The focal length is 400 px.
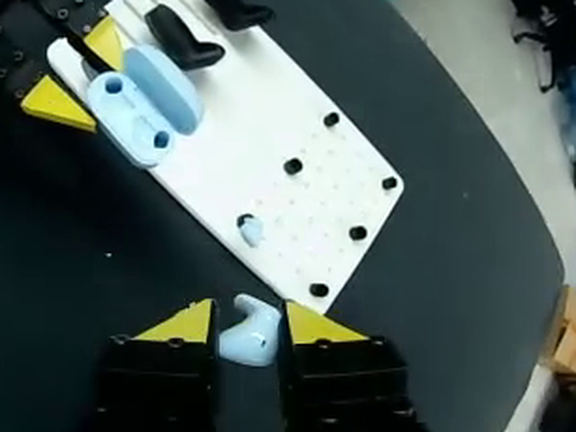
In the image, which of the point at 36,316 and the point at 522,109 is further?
the point at 522,109

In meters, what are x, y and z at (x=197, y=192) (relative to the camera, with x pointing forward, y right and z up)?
(0.283, -0.065, 0.017)

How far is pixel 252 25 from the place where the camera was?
29.0 cm

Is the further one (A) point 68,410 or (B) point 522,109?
(B) point 522,109

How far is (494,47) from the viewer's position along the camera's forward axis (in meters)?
1.946

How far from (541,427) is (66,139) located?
8.890 feet

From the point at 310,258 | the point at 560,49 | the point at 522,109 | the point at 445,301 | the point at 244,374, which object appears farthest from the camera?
the point at 560,49

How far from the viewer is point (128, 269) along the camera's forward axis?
261 millimetres

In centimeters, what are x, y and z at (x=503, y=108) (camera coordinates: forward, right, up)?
(186.9, 118.8, 53.7)

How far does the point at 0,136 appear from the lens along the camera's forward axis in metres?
0.224

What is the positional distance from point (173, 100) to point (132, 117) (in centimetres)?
2.2

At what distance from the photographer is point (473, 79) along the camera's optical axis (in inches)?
69.69

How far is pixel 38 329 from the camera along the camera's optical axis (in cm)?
22.7

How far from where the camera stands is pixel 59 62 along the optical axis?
0.242 metres

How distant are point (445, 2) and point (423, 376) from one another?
2040 mm

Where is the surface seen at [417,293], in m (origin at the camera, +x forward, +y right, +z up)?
(0.377, 0.129, -0.080)

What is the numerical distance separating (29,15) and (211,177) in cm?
20.1

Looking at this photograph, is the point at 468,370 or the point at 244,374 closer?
the point at 244,374

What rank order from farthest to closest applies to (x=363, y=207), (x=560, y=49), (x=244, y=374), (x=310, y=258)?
(x=560, y=49) → (x=363, y=207) → (x=310, y=258) → (x=244, y=374)

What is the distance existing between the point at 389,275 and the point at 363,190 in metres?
0.085

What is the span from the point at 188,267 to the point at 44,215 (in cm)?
11.1

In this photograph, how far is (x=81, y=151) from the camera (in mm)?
252

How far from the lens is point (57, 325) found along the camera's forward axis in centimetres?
23.4
